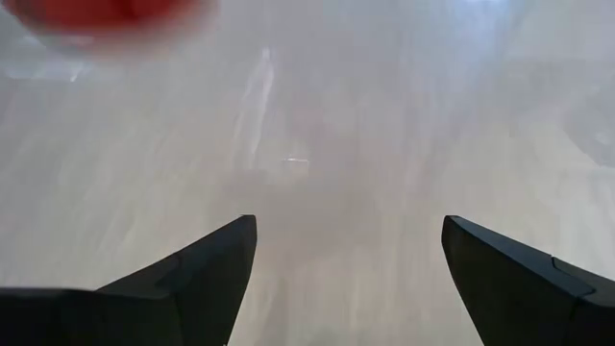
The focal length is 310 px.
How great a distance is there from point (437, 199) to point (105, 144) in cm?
19.1

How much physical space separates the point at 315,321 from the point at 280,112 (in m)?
0.118

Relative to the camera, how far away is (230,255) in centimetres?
8.5

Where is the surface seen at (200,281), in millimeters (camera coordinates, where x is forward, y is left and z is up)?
(70, 25, -24)

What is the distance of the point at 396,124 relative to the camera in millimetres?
182

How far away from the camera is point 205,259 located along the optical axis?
0.073m

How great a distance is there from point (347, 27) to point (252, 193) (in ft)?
0.493

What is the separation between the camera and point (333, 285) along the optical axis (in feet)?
0.450

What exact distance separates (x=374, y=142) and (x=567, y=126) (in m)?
0.112

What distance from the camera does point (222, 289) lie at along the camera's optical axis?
8.2 cm

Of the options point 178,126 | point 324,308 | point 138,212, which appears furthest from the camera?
point 178,126

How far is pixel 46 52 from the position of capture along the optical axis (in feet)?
0.759

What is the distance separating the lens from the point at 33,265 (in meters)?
0.147

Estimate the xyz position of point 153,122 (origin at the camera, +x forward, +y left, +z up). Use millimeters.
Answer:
(191, 97, 33)

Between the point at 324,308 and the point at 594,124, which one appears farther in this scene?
the point at 594,124

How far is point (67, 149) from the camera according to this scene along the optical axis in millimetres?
183

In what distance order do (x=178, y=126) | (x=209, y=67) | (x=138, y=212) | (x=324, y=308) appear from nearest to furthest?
1. (x=324, y=308)
2. (x=138, y=212)
3. (x=178, y=126)
4. (x=209, y=67)

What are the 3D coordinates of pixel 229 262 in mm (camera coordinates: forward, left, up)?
(85, 22, -24)

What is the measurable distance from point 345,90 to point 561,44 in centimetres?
15.6

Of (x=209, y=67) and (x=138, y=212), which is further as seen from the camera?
(x=209, y=67)

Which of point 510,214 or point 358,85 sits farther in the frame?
point 358,85

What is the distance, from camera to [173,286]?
62 mm

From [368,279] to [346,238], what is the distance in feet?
0.068
